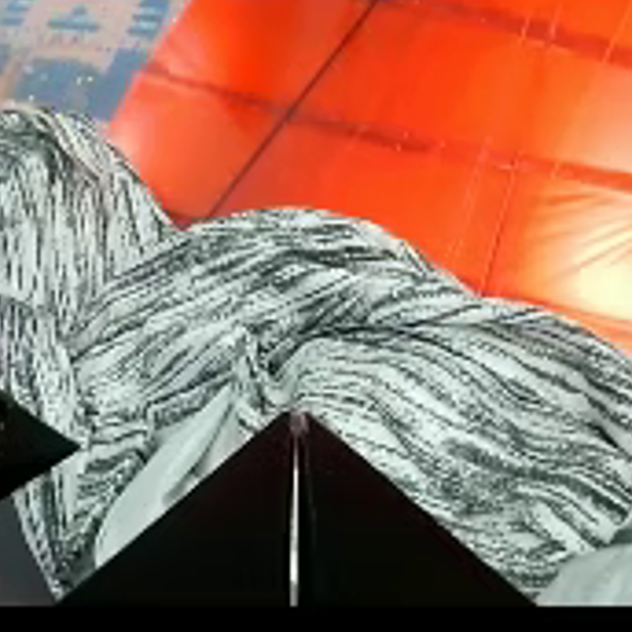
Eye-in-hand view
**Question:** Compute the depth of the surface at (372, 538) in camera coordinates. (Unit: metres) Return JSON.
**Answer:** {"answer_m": 0.103}

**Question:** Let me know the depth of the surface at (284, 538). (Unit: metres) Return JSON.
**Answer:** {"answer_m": 0.129}

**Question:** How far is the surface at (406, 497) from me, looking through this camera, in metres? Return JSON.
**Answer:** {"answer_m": 0.115}

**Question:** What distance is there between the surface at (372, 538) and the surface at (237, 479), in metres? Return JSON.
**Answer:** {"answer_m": 0.026}

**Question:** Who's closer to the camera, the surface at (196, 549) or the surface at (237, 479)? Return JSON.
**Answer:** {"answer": "surface at (196, 549)"}

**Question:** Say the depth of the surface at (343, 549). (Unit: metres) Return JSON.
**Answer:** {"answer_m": 0.100}

